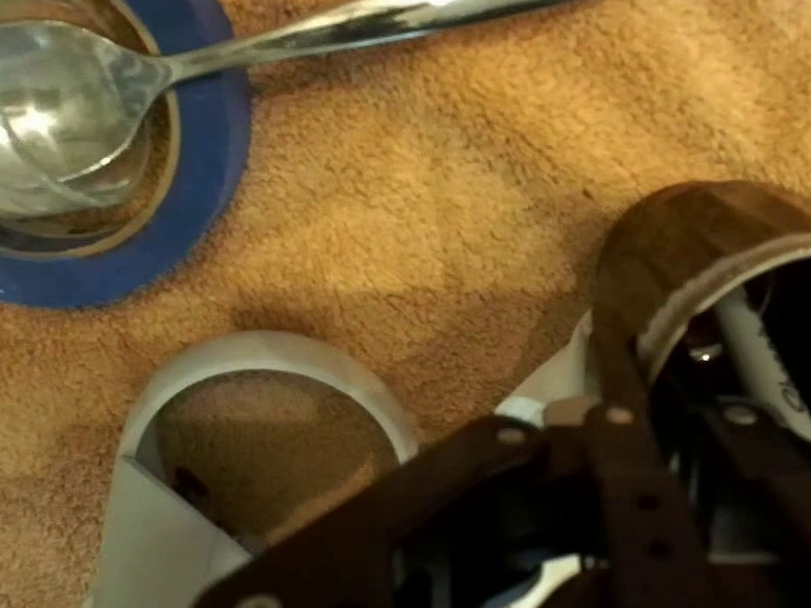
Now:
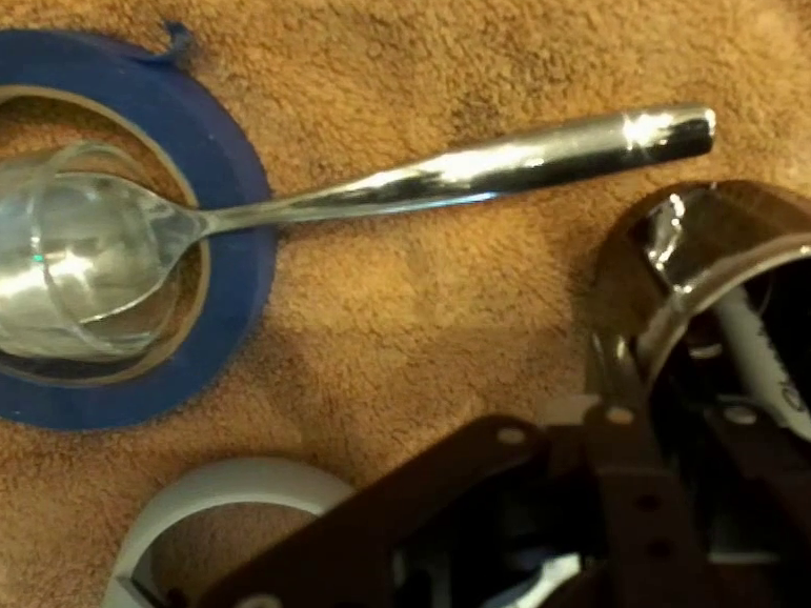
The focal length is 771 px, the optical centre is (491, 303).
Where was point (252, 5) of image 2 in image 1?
out of view
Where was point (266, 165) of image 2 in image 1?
[230, 16]
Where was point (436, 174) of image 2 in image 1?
[406, 7]
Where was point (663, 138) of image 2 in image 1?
out of view
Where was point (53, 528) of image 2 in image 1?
[55, 418]
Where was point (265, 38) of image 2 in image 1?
out of view
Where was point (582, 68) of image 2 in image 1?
out of view
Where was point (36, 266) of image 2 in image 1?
out of view
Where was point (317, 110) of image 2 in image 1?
out of view
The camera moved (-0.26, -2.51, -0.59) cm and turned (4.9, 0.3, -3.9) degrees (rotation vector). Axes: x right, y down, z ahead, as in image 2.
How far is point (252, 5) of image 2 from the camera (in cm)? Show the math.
Match in image 1: out of view, so can't triangulate
Depth: about 20.6 cm
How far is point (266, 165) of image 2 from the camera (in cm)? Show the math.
Match in image 1: (230, 16)
Lens distortion: small
With the camera's turn undone = (230, 16) rotated by (-4.9, -0.3, 3.9) degrees = (250, 72)
Shift in y = 72 - 165 = -93 px
Pixels from centre = 72 - 303 = -231 px
Depth = (focal length * move down - pixels from centre * move ahead) / shift = (771 * (-2.51) - (-231) * (-0.59)) / (-93) = (-1935.21 - 136.29) / (-93) = -2071.5 / (-93) = 22.3 cm
